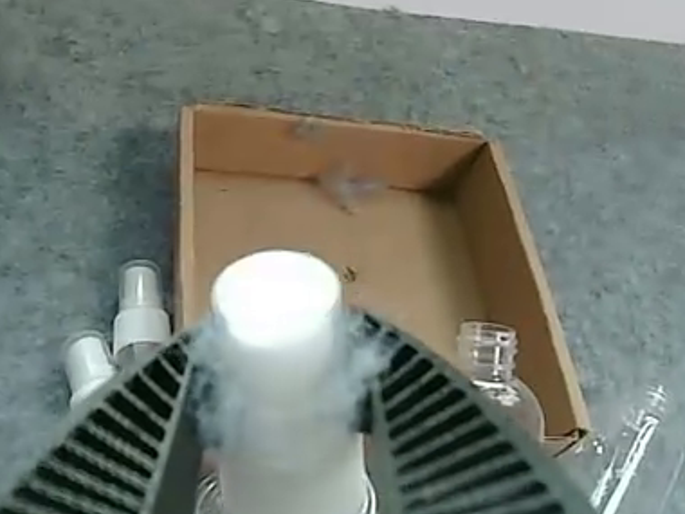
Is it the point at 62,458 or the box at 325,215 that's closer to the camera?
the point at 62,458
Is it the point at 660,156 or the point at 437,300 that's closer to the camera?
the point at 437,300
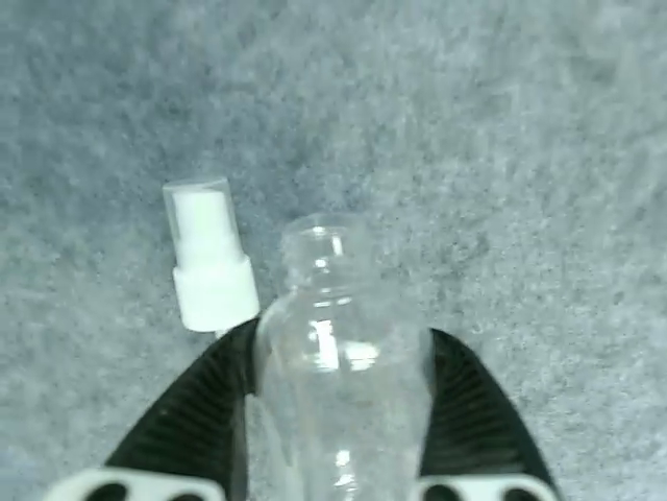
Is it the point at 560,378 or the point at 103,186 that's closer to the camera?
the point at 103,186
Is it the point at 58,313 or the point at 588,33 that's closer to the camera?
the point at 588,33
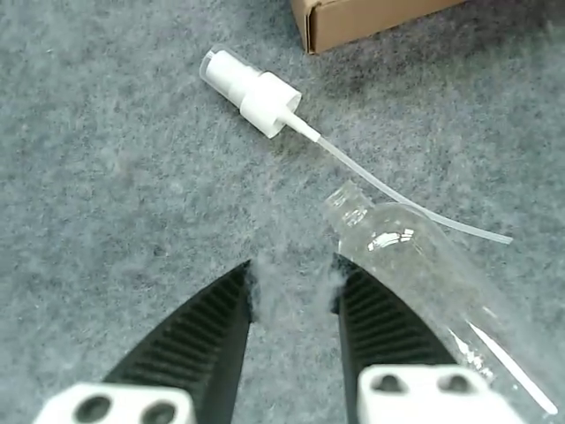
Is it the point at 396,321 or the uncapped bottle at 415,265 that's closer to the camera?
the point at 396,321
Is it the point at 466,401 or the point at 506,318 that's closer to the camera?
the point at 466,401
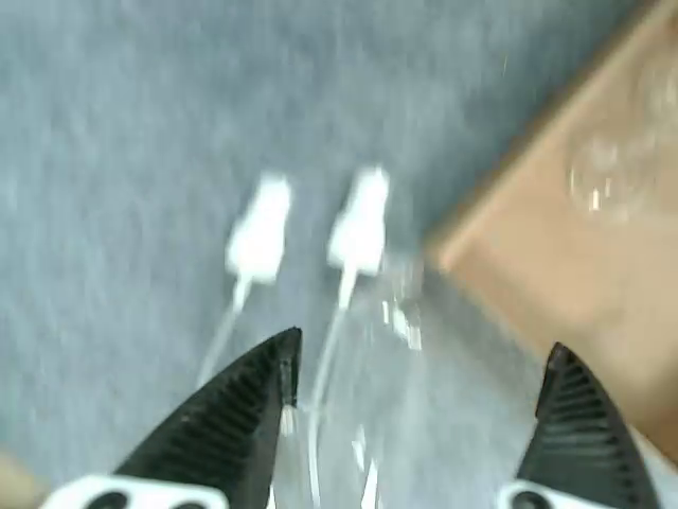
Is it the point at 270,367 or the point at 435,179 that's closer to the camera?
the point at 270,367
